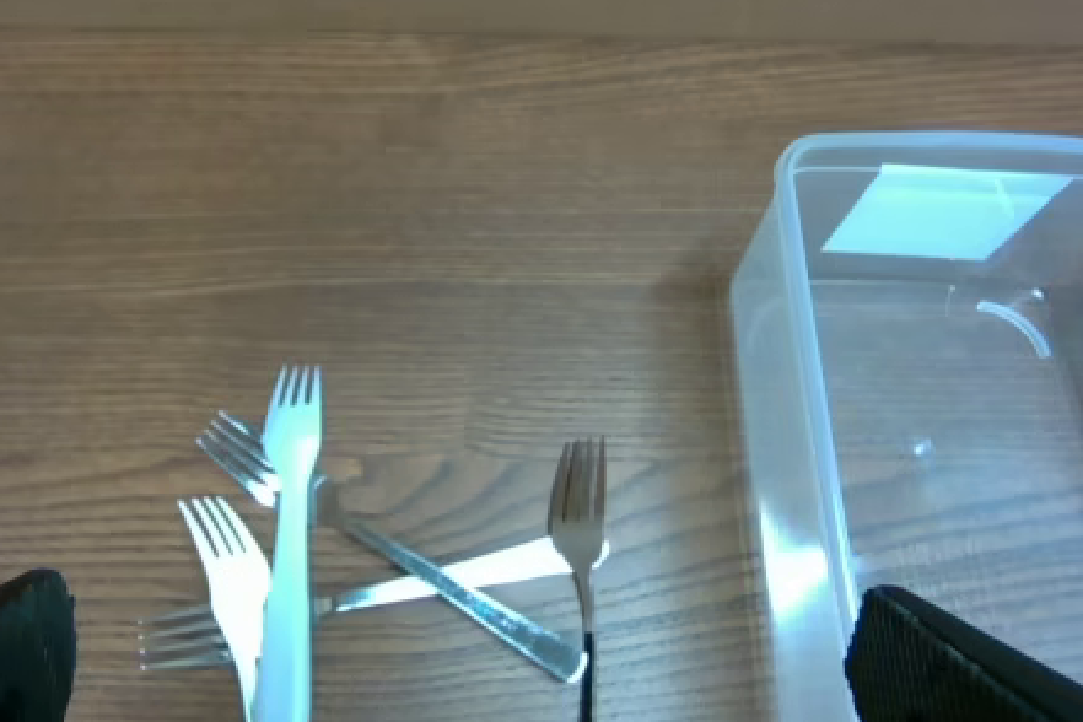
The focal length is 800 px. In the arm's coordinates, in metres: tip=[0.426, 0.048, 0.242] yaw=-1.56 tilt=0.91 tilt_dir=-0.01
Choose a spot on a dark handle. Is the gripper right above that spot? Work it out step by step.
Dark handle: pixel (588, 686)
Where the gripper would land: (446, 682)
Error right in the image: about 0.057 m
Error up in the image: about -0.001 m
Image right, in the arm's axes = (cos(yaw), sin(yaw)) = (cos(-1.56), sin(-1.56)) = (0.011, -1.000)
Image up, in the arm's axes = (-sin(yaw), cos(yaw)) = (1.000, 0.011)
Move = error right * image right + error up * image up = 0.057 * (0.011, -1.000) + (-0.001) * (1.000, 0.011) = (0.000, -0.057) m
New position = tip + move = (0.426, 0.048) + (0.000, -0.057) = (0.426, -0.009) m
Distance to move = sqrt(0.000^2 + (-0.057)^2) = 0.057 m
Lined up (within 0.02 m)? 0.057 >= 0.02, so no
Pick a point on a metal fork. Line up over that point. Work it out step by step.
Metal fork: pixel (575, 519)
Where the gripper would land: (446, 682)
Error right in the image: about 0.056 m
Error up in the image: about 0.066 m
Image right, in the arm's axes = (cos(yaw), sin(yaw)) = (cos(-1.56), sin(-1.56)) = (0.011, -1.000)
Image up, in the arm's axes = (-sin(yaw), cos(yaw)) = (1.000, 0.011)
Move = error right * image right + error up * image up = 0.056 * (0.011, -1.000) + 0.066 * (1.000, 0.011) = (0.067, -0.055) m
New position = tip + move = (0.426, 0.048) + (0.067, -0.055) = (0.493, -0.007) m
Distance to move = sqrt(0.067^2 + (-0.055)^2) = 0.087 m
Lined up to begin with (within 0.02 m)? 0.087 >= 0.02, so no
